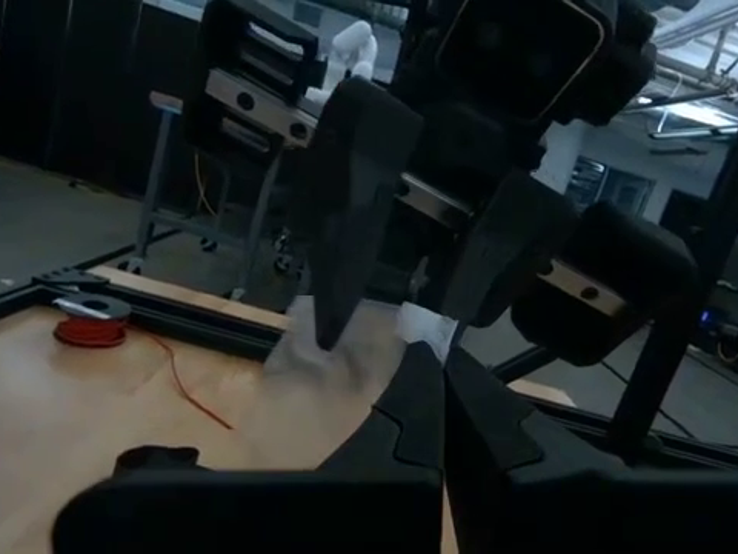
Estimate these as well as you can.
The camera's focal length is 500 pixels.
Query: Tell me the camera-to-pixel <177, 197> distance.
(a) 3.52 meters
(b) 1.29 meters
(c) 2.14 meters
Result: a
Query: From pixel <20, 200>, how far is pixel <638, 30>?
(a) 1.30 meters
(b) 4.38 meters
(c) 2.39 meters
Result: b
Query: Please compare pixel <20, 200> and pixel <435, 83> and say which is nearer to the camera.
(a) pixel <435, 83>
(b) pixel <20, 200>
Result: a
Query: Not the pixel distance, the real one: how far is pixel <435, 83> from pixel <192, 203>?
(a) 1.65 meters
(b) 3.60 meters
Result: b
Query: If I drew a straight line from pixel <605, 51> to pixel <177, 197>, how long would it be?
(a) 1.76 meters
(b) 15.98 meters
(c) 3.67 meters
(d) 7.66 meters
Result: c
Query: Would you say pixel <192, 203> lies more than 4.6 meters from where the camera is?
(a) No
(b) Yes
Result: a
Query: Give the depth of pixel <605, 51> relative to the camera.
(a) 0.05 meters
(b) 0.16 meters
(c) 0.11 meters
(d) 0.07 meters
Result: b
